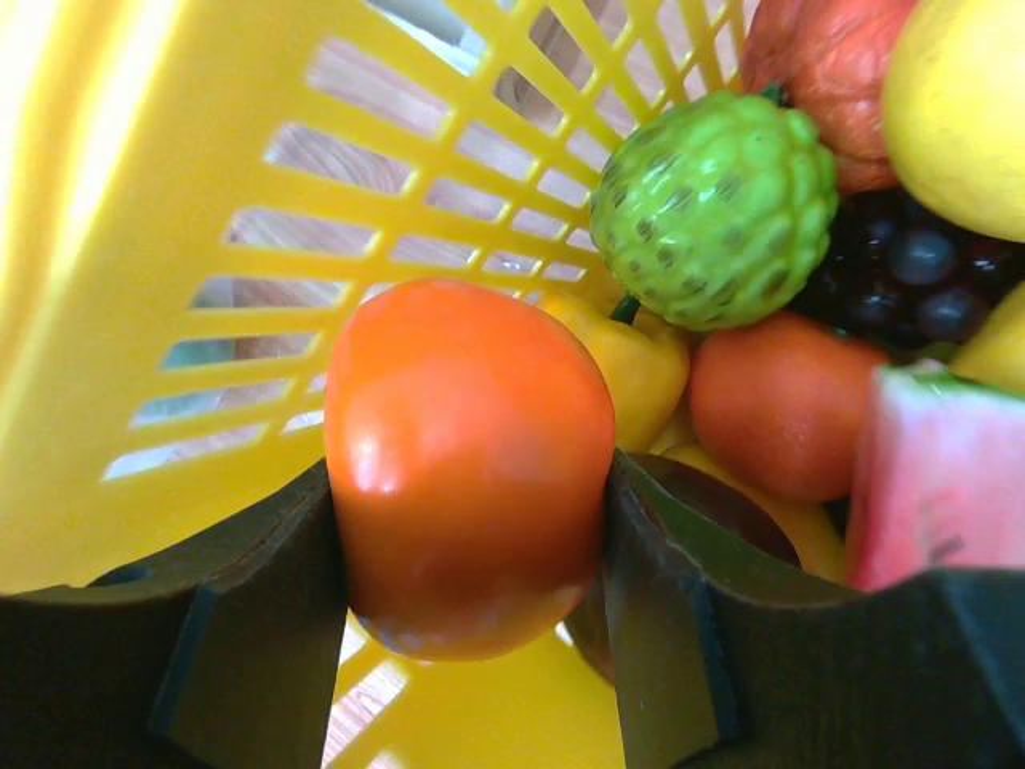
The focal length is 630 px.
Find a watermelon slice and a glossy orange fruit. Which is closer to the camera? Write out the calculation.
Watermelon slice: at (945, 483), depth ~ 12.7 cm
Glossy orange fruit: at (468, 457), depth ~ 10.5 cm
Comparison: 10.5 < 12.7
Closer to the camera: glossy orange fruit
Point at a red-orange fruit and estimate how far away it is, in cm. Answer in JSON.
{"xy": [783, 402], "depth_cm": 20.8}
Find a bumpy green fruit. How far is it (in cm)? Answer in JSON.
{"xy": [719, 210], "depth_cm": 17.8}
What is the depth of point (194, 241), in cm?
10.9
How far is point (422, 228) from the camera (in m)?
0.160
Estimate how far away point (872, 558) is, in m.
0.134
